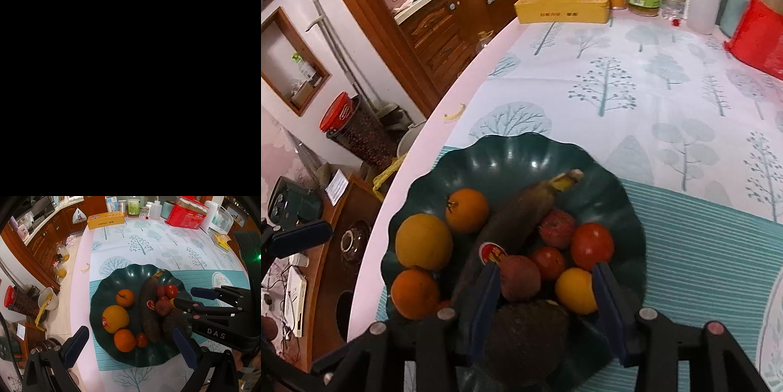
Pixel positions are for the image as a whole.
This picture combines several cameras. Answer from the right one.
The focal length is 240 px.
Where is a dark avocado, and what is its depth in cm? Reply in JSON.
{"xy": [526, 335], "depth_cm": 13.2}
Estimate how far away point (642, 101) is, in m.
0.254
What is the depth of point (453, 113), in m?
0.296
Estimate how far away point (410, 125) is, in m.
1.149
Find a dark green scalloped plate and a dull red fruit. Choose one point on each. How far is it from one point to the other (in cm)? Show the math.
Dark green scalloped plate: at (506, 155), depth ≈ 22.6 cm
Dull red fruit: at (520, 277), depth ≈ 15.4 cm
Gap across the image ≈ 9.9 cm
Depth gap = 22.6 − 15.4 = 7.2 cm
Total distance = √(gap across the image² + depth gap²) = √(9.9² + 7.2²) = 12.2 cm
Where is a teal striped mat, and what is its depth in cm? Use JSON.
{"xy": [721, 234], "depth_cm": 18.2}
